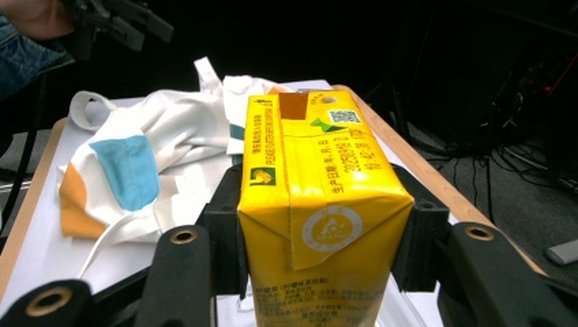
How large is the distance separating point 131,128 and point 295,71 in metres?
1.189

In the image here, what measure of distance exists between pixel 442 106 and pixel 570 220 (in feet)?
2.433

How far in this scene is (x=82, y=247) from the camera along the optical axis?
0.324 metres

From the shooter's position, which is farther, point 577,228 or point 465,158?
point 465,158

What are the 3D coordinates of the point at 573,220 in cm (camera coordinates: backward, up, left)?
(-131.2, -25.3, -126.7)

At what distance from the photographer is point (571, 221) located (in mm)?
1307

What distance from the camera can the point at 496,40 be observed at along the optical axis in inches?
49.07

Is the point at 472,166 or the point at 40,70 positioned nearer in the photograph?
the point at 40,70

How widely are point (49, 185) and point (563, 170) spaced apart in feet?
6.521

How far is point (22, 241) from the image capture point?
330 mm

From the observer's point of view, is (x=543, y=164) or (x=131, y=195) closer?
(x=131, y=195)

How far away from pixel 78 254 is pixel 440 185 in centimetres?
48.1

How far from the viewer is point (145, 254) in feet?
1.058

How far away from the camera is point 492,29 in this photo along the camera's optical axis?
1.236 m

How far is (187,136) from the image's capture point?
1.391 feet

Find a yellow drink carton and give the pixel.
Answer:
[321,205]

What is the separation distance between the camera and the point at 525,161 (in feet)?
5.227

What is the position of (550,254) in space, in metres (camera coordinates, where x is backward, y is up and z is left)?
(-1.147, -0.355, -1.019)
